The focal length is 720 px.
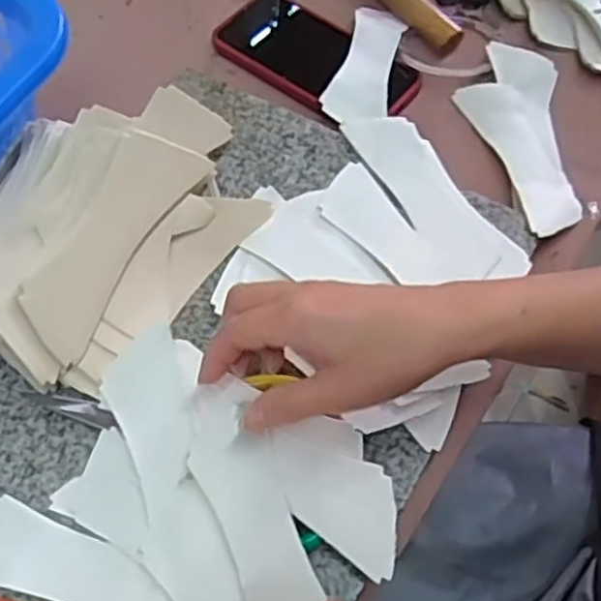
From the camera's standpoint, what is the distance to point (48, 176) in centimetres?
45.0

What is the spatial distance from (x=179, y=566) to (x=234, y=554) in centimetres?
3.0

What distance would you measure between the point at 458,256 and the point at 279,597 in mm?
241

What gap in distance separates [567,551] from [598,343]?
0.745 feet

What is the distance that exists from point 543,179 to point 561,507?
9.35 inches

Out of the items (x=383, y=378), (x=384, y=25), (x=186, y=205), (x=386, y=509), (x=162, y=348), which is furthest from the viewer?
(x=384, y=25)

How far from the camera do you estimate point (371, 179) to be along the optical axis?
0.509 meters

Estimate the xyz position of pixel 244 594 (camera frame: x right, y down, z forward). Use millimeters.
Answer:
(-29, 150, 367)

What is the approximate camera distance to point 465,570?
529 millimetres

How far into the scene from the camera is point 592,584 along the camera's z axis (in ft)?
1.478

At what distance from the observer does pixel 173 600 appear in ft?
1.227

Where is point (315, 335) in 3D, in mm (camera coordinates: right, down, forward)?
(7, 17, 347)

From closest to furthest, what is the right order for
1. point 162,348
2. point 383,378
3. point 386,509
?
point 383,378
point 386,509
point 162,348

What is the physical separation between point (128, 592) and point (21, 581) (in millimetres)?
58

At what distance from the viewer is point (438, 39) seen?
0.592 meters

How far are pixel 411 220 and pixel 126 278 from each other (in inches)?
7.59

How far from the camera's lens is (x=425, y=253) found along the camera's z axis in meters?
0.480

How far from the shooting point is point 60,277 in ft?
1.414

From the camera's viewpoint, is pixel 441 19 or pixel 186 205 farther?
pixel 441 19

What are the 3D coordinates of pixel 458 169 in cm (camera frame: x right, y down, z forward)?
(11.4, -9.4, 52.0)

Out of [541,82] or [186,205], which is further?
[541,82]

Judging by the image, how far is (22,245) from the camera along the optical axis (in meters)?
0.430

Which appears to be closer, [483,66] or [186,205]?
[186,205]
